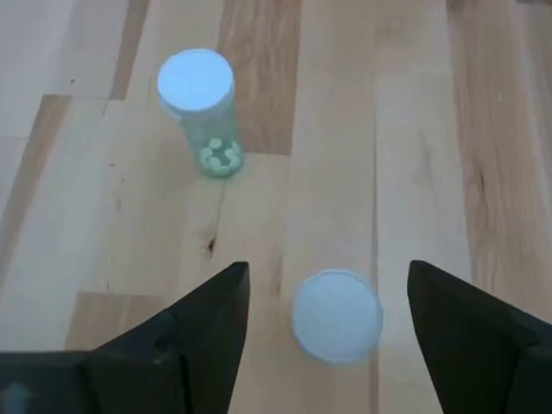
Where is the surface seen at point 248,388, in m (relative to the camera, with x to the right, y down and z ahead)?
(-0.011, 0.074, 0.153)

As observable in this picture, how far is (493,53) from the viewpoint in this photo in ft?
0.685

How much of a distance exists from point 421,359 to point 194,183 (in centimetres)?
12.9

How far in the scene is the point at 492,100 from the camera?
19.8 centimetres

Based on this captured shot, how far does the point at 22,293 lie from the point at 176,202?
0.077 metres

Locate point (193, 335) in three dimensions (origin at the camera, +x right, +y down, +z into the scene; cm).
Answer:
(-1.5, 2.3, 6.7)

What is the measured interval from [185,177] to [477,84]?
0.542 feet

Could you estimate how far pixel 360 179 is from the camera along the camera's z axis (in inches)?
7.21

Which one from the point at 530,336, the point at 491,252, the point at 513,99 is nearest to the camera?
the point at 530,336

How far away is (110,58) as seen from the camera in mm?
208

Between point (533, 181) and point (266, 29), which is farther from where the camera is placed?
point (266, 29)

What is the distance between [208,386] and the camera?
7.3 centimetres

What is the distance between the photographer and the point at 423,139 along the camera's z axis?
19.0 centimetres

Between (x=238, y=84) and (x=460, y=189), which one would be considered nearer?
(x=460, y=189)

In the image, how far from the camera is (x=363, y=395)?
151 mm

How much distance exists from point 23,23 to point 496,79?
0.270m

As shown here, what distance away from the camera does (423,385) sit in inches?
5.99
